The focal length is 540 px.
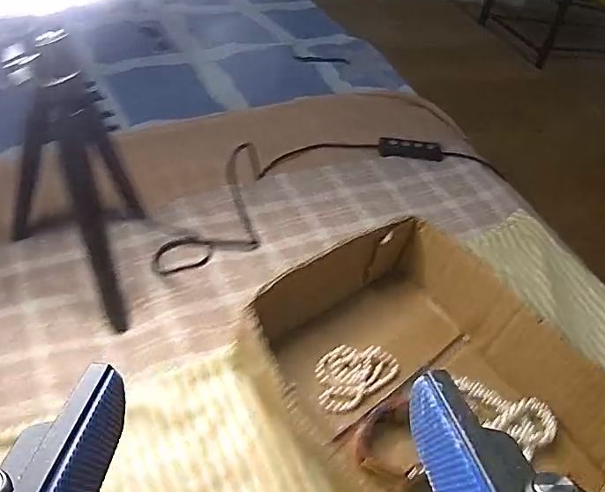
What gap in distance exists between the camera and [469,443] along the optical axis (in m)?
0.091

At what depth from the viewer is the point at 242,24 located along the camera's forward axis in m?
0.765

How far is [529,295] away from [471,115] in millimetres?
1011

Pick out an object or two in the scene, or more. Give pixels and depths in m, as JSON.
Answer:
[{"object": "cardboard box", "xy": [510, 306], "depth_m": 0.362}]

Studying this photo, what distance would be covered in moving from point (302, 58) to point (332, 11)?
1087 millimetres

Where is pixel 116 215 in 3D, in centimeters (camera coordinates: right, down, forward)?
(-15.3, -2.5, 43.0)

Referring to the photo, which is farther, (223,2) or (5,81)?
(223,2)

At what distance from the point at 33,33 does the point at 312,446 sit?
0.275 m

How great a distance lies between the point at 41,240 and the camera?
39.5 cm

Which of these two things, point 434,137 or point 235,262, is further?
point 434,137

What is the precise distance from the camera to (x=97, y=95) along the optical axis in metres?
0.565

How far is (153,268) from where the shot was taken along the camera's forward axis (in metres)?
0.399

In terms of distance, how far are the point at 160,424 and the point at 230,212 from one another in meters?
0.201

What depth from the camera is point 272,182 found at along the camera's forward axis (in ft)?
1.606

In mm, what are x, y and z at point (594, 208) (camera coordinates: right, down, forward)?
(700, -86, 1165)

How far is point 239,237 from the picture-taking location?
0.436 metres

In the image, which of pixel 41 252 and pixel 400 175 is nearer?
pixel 41 252

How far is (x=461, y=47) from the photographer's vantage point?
65.05 inches
